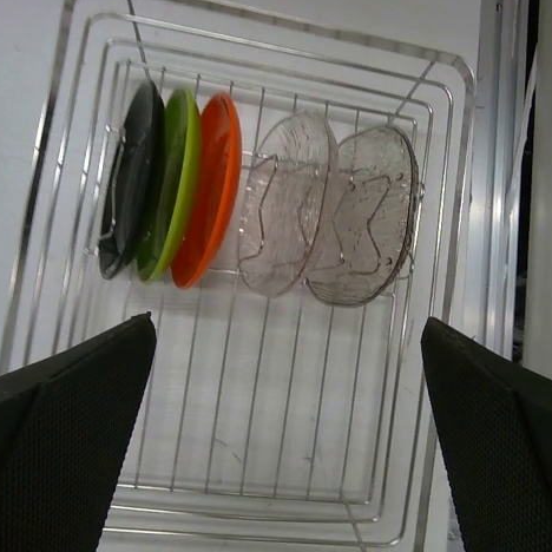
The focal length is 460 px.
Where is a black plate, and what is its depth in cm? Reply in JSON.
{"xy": [138, 157], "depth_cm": 30.5}
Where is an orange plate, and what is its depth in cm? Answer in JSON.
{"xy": [219, 124], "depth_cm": 32.6}
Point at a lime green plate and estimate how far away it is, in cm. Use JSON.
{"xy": [168, 224], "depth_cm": 30.5}
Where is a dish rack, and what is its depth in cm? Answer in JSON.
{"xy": [283, 433], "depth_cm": 42.9}
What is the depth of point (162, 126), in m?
0.306
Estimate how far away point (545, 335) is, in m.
0.489
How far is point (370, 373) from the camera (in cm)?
44.7
